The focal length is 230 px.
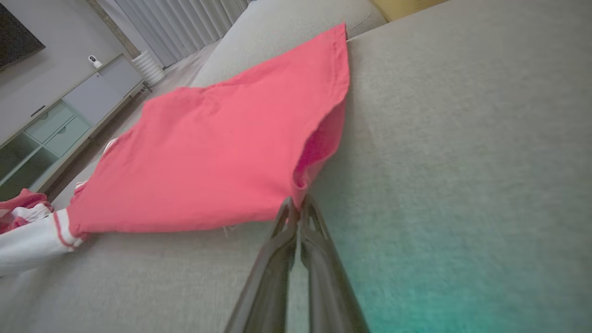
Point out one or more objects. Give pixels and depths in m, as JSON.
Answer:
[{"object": "low sideboard", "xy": [69, 120], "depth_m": 1.863}]

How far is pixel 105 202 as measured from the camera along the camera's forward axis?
22.2cm

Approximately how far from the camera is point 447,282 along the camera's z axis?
0.098 metres

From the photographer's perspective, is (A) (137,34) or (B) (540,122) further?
(A) (137,34)

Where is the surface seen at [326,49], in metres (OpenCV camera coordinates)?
(0.034, -0.153, 0.254)

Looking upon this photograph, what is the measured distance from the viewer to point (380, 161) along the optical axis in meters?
0.146

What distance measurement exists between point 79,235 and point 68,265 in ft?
0.133

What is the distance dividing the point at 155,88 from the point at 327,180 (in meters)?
3.485

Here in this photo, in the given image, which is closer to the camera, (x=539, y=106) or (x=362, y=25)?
(x=539, y=106)

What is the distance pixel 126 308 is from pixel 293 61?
11.24 inches

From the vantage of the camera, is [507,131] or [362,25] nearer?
[507,131]

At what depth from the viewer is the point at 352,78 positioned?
21.9 cm

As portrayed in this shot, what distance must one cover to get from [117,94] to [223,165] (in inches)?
116.92

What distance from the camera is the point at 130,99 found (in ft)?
8.368

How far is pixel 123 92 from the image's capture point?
7.882ft

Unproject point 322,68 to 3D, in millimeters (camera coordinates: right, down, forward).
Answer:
(26, -120, 232)

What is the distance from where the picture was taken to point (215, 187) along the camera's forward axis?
173 millimetres

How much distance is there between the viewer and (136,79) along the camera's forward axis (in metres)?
2.607
